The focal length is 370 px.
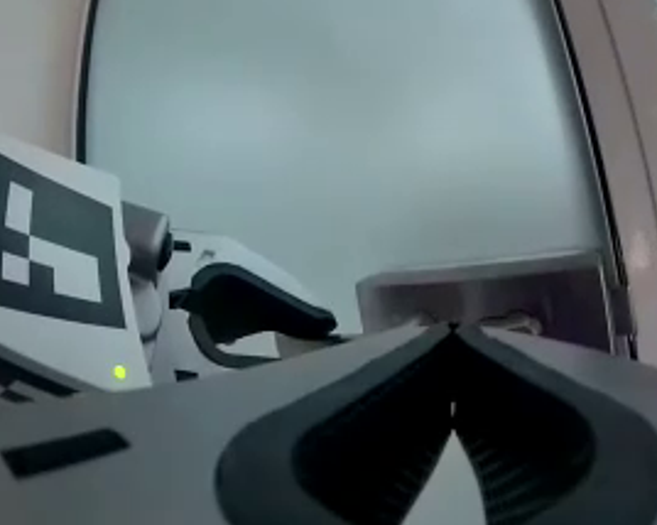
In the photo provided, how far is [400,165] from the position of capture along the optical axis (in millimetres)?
275

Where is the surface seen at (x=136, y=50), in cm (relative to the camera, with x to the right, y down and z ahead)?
(-33.5, -30.9, 54.4)

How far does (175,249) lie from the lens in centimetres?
19.7

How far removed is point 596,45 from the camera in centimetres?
14.7

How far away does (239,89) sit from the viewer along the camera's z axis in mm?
381

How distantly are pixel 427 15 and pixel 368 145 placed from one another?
0.116 meters

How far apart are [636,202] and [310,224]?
0.260m

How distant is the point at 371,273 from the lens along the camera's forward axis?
309 mm

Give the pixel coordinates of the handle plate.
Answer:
[498, 298]

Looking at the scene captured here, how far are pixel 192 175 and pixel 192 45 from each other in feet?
0.548

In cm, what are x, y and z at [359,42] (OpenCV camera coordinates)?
(1.7, -18.1, 27.8)

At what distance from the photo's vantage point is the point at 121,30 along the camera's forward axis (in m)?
0.579

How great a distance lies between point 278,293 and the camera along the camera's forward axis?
0.226 meters

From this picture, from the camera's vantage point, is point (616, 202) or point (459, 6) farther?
point (459, 6)

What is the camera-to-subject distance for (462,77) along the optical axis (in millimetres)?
228

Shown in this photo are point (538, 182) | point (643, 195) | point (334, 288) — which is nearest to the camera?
point (643, 195)

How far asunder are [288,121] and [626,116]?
287 millimetres

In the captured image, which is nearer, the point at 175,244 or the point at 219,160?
the point at 175,244
